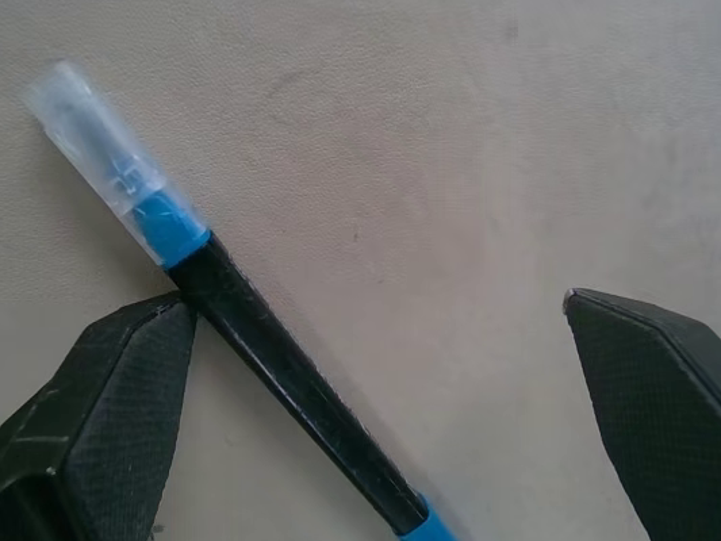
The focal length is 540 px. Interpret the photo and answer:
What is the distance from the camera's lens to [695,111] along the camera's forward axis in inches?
5.18

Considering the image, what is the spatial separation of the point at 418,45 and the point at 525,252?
0.169 ft

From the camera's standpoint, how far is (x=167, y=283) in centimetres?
10.0

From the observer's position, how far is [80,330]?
9.5cm

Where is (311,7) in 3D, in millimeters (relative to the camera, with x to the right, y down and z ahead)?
(-9, -48, 98)

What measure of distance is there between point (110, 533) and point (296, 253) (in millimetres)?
60

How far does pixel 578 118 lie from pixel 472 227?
0.04 metres

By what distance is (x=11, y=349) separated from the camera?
0.302 feet

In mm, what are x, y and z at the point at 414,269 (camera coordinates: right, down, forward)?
(12, 0, 116)

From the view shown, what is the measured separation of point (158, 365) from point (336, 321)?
4.2cm

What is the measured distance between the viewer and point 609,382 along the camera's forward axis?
0.08 meters

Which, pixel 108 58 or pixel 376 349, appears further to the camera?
pixel 376 349

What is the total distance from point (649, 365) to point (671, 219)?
7.7 cm

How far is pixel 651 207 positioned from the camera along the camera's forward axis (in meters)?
0.13

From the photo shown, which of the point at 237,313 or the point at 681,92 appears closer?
the point at 237,313

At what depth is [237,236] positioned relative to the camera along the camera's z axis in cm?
10.3

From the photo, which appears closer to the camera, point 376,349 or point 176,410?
point 176,410

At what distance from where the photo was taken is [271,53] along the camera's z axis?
0.320ft

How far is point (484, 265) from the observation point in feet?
0.40

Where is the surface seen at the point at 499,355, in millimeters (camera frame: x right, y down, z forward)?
(33, 20, 126)

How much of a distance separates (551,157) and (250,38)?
0.229 feet
